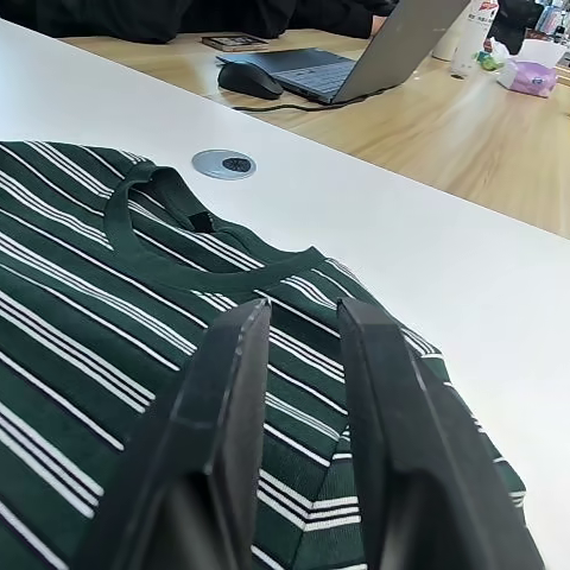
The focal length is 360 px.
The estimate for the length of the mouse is 4 inches.
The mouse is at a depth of 21 inches.
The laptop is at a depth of 21 inches.
